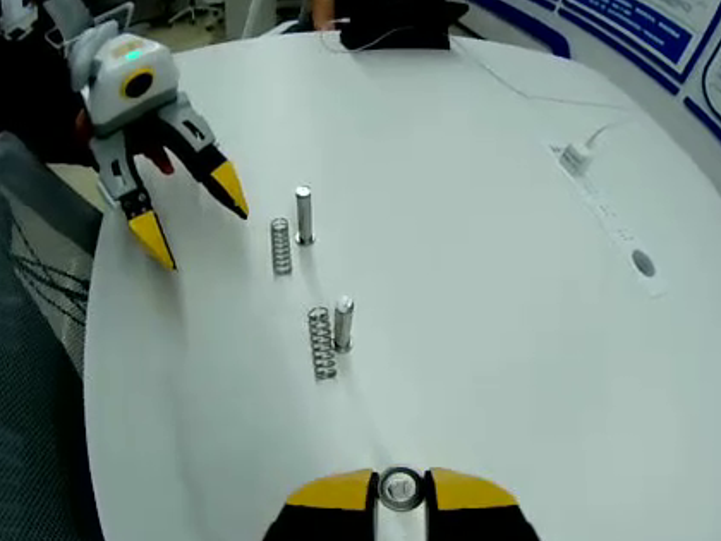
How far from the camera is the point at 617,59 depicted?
1.597 meters

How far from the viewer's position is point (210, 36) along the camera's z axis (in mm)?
2589

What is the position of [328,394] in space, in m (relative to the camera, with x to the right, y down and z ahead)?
(-0.023, 0.084, 0.239)

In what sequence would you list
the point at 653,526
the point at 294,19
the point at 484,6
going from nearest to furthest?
the point at 653,526 → the point at 484,6 → the point at 294,19

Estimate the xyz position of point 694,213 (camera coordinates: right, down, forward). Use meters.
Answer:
(0.601, -0.123, 0.448)

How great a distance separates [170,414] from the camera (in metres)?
0.218

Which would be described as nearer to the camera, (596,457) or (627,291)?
(596,457)

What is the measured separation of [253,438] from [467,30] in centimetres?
388.0

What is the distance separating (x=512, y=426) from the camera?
231 mm

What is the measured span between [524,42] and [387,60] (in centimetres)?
263.7

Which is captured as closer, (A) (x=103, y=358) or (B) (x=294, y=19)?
(A) (x=103, y=358)

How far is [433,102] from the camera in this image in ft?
1.608

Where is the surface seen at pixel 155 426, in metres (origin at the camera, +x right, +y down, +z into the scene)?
(-0.150, 0.106, 0.211)

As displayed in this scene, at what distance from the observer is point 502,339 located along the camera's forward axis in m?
0.273

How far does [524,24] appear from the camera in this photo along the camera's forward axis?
2259 millimetres

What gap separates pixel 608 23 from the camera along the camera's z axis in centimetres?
153.3

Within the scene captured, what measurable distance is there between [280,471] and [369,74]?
55.4 cm

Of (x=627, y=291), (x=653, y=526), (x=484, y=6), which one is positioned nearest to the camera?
(x=653, y=526)

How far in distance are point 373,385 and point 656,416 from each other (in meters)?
0.271

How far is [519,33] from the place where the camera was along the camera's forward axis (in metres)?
2.341

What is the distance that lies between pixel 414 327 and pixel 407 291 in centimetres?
3.3

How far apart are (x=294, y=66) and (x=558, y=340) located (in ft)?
1.826

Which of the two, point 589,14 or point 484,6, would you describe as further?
point 484,6
